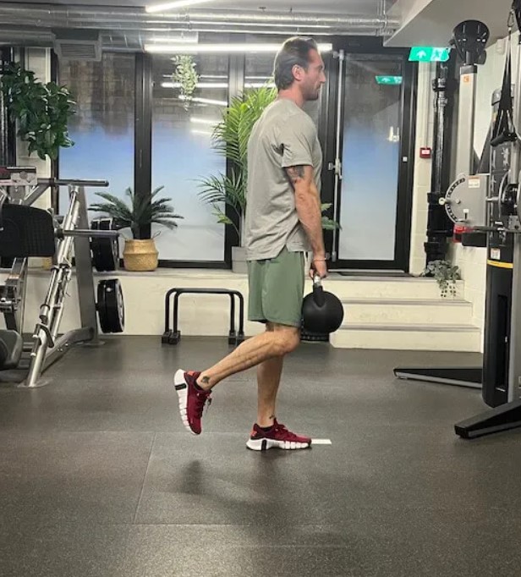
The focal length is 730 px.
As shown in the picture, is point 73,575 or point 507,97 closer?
point 73,575

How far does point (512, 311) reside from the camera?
3.94m

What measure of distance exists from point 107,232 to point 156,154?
2.73 meters

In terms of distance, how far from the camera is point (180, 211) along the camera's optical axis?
748cm

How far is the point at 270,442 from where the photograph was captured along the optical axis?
10.6 feet

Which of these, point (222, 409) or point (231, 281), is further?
point (231, 281)

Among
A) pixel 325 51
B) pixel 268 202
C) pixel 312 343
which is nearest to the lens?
pixel 268 202

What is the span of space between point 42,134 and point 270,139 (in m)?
4.22

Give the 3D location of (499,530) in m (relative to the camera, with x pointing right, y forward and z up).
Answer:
(0.78, 2.39, -0.79)

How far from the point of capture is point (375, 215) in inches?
297

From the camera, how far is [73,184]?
517cm

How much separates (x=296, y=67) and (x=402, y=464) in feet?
5.71

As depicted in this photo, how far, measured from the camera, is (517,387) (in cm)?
390

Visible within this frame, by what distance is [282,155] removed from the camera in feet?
9.82

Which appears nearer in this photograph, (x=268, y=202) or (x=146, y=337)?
(x=268, y=202)

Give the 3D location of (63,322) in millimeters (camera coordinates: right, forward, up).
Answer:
(-1749, 6480, -305)

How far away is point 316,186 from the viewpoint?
3047 mm

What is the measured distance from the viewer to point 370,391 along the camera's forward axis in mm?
4492

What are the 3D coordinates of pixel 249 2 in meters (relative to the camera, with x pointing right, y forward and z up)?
(-0.10, 6.57, 2.58)

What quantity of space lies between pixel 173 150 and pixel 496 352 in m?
4.33

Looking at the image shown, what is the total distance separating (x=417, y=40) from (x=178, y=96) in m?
2.50

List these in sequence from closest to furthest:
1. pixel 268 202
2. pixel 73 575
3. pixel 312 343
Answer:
pixel 73 575 < pixel 268 202 < pixel 312 343

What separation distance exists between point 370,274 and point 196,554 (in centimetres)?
530
